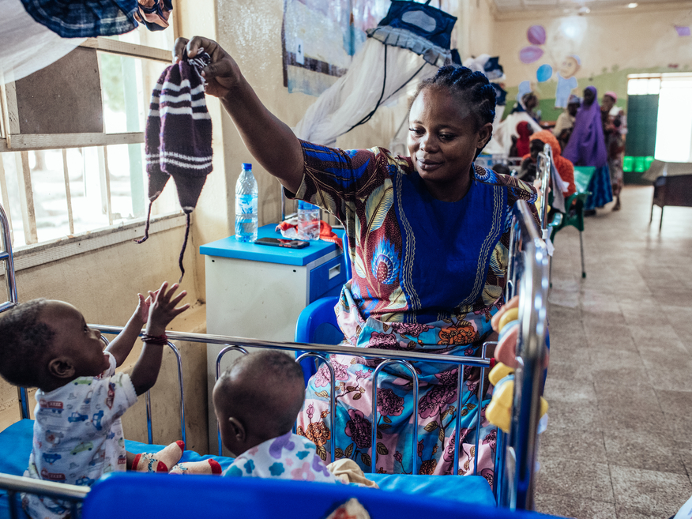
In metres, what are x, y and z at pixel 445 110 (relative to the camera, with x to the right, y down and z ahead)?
(0.27, -0.41, 1.54)

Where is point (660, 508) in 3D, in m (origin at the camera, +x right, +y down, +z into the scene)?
(1.23, 0.98, 2.21)

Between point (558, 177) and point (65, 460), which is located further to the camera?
point (558, 177)

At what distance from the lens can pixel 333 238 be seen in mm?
2780

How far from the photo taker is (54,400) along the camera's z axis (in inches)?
44.8

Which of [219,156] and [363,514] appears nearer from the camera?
[363,514]

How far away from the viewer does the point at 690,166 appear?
757 cm

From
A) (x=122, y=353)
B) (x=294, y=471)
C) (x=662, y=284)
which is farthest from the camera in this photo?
(x=662, y=284)

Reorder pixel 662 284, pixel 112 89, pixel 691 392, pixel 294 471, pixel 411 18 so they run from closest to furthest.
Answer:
pixel 294 471
pixel 112 89
pixel 691 392
pixel 411 18
pixel 662 284

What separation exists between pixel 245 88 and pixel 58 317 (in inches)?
25.9

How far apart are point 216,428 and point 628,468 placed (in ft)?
6.30

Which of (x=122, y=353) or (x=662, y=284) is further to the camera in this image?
(x=662, y=284)

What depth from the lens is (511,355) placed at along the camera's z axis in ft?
2.71

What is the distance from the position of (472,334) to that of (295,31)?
2394 mm

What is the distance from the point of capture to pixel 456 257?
5.27 ft

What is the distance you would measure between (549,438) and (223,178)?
2040 millimetres

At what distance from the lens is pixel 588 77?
39.7ft

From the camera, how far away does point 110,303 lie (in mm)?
2396

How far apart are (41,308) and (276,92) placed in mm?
2273

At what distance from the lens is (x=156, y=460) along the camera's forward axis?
1.37 metres

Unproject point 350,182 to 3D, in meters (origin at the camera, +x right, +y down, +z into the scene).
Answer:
(0.01, -0.22, 1.61)

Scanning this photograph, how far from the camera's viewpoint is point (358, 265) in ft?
5.58

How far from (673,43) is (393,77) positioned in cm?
1054
